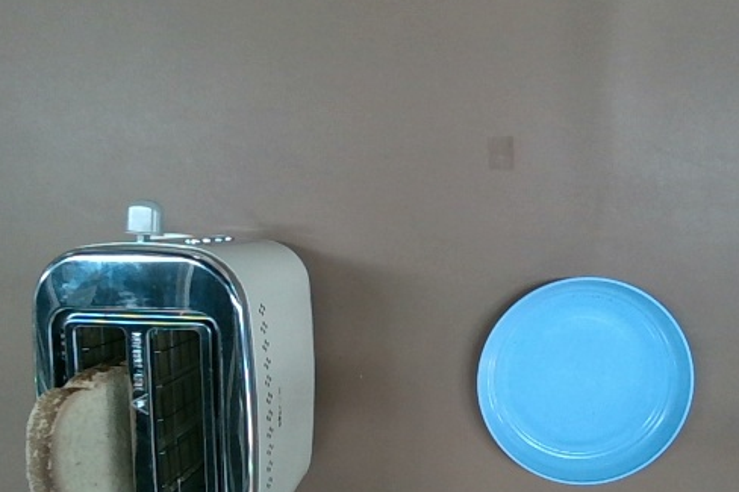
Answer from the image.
* **nearest pick (the toaster, the blue plate):** toaster
* **the blue plate span across (millimetres):** 197
